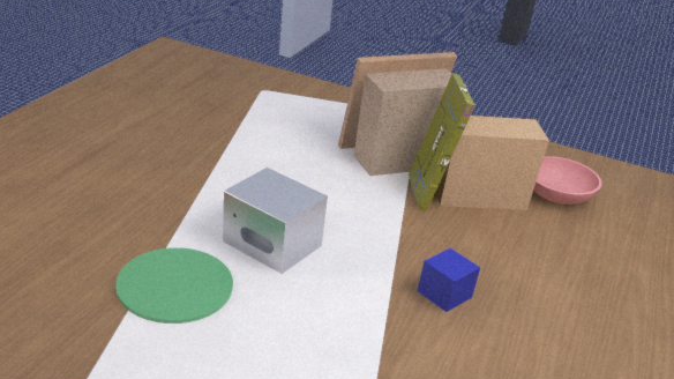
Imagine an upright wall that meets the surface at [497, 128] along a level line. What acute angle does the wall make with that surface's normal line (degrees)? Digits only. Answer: 0
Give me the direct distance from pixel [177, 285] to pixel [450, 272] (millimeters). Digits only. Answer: 235
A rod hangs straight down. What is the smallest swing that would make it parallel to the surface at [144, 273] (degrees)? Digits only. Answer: 90
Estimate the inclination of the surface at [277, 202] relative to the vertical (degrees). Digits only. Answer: 90
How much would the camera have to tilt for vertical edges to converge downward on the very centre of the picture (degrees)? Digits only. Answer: 59
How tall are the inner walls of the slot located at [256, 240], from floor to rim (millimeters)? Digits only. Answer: 8
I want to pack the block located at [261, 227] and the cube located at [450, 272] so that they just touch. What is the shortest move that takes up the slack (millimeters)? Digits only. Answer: 104
